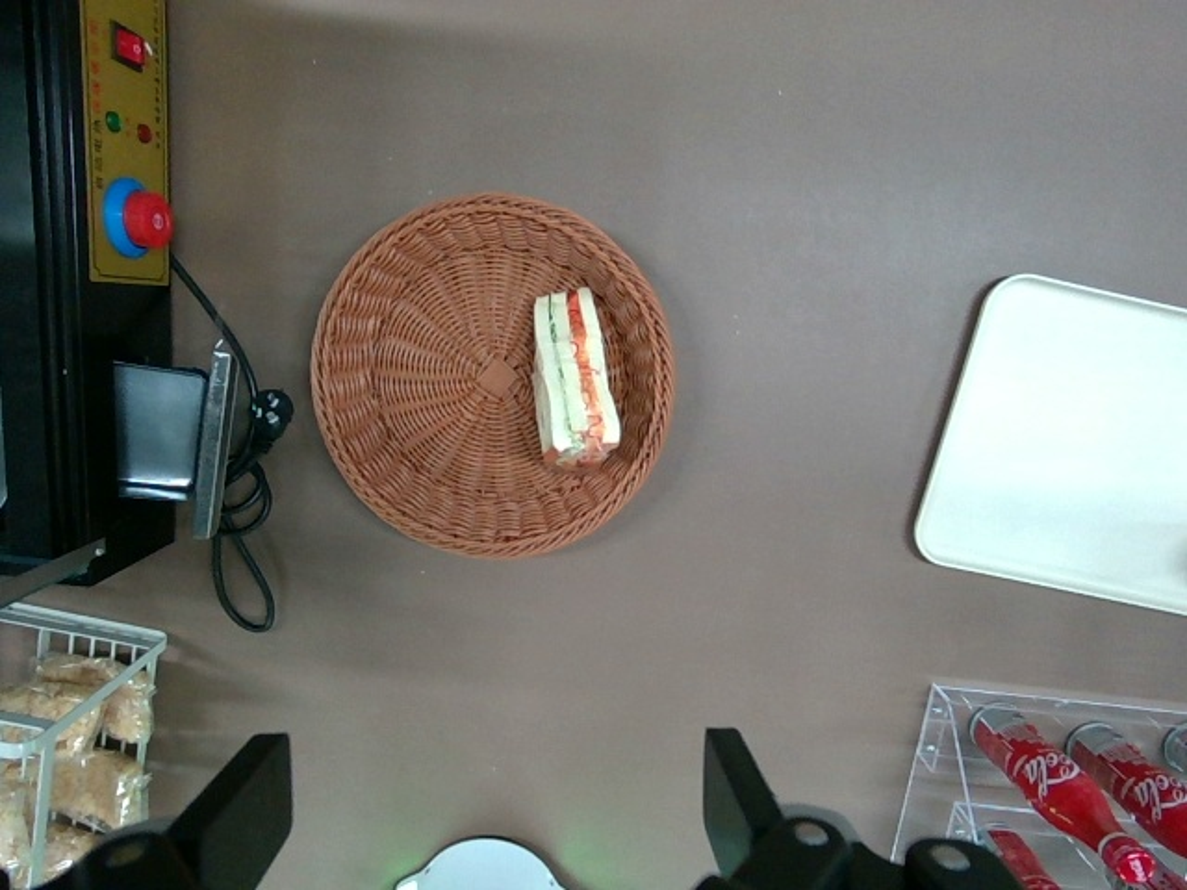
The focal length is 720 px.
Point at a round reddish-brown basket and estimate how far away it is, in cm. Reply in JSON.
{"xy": [421, 343], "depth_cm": 61.1}
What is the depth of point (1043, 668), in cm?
68.0
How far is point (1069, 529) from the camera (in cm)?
65.1
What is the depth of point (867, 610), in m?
0.669
